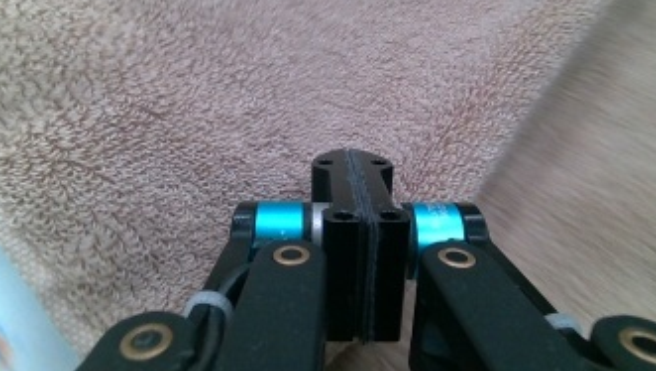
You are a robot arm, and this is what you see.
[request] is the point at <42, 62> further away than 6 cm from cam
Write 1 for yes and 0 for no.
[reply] 1
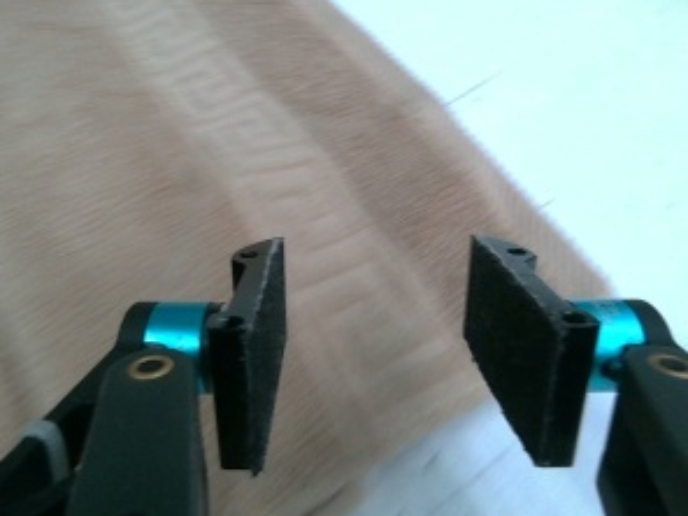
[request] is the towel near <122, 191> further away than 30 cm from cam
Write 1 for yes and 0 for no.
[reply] 0
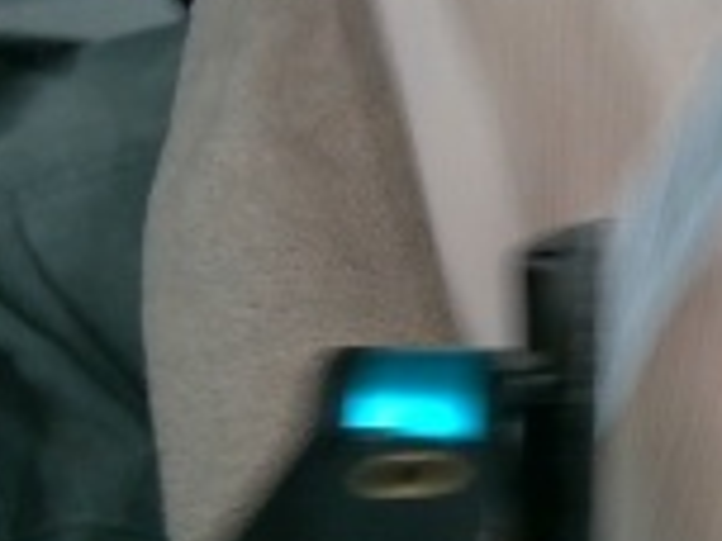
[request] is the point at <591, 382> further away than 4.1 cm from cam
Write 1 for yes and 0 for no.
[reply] 1
